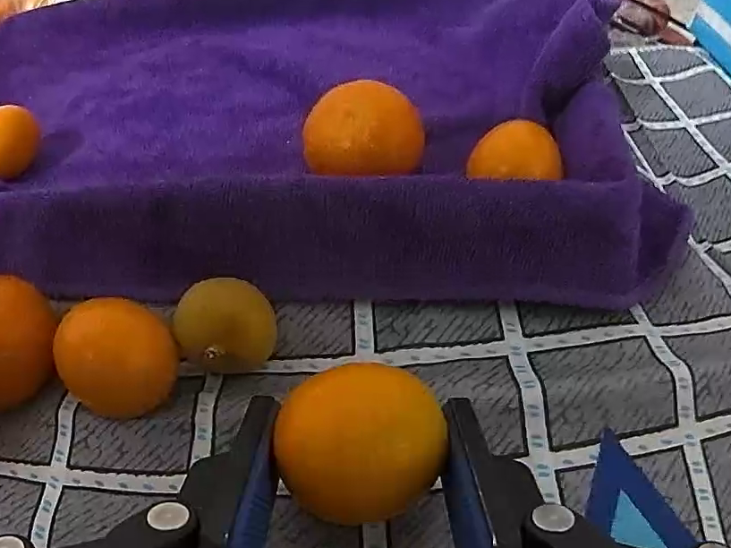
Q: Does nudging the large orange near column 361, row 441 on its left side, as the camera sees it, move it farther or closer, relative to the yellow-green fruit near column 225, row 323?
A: Farther
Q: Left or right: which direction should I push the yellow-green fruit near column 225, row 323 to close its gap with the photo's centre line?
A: Right
